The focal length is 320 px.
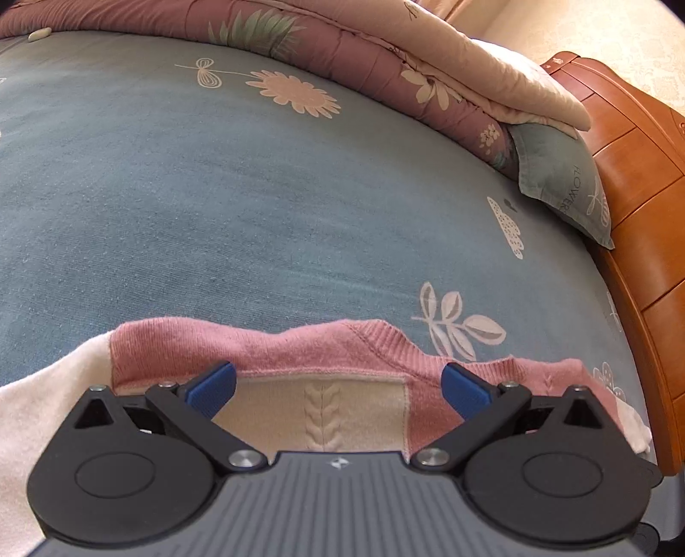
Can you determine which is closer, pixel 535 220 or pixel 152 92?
pixel 152 92

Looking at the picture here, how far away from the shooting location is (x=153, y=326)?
140mm

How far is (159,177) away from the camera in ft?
0.708

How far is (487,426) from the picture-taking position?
0.069 meters

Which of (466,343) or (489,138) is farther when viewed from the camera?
(489,138)

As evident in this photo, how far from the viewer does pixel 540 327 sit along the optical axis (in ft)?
1.166

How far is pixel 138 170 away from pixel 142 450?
9.41 inches

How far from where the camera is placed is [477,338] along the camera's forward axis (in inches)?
11.15

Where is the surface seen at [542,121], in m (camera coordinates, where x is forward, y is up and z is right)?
(0.587, 0.412, 0.498)

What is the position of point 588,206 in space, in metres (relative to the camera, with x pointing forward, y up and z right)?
(0.596, 0.206, 0.617)

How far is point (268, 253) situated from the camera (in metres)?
0.230

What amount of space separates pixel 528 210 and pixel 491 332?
44.6 cm

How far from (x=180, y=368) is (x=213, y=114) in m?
0.281

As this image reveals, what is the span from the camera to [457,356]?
260 millimetres

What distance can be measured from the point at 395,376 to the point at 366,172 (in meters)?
0.249

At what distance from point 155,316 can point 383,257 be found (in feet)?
0.638

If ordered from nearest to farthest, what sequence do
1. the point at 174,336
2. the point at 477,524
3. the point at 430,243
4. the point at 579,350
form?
1. the point at 477,524
2. the point at 174,336
3. the point at 430,243
4. the point at 579,350

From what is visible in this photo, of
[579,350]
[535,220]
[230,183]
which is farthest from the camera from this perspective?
[535,220]

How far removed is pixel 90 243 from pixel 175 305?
0.255ft

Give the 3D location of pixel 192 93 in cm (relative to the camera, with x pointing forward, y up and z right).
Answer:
(30.0, 23.4, -17.6)

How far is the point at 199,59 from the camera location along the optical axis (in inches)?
14.26

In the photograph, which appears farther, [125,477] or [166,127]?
[166,127]

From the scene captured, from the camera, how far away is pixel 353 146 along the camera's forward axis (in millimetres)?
379
